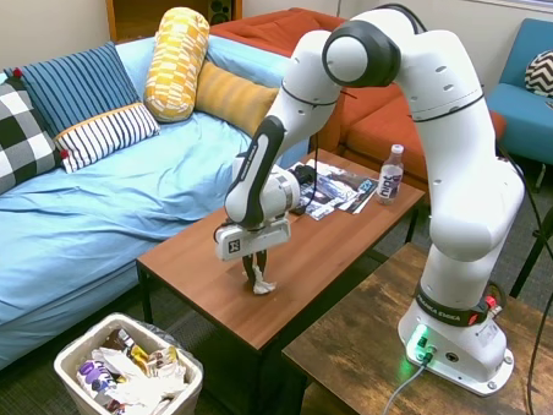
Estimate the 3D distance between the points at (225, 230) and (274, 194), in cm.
19.0
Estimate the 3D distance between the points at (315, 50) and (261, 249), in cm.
52.8
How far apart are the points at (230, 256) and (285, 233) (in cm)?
15.9
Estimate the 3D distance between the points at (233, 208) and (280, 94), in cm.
25.3
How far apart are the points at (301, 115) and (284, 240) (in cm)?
41.8
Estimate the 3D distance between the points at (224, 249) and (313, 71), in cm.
48.1
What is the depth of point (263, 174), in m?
0.951
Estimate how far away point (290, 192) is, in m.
1.051
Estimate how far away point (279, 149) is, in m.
0.925
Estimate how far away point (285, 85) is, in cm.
92.4
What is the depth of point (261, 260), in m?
1.226
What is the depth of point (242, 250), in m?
1.181
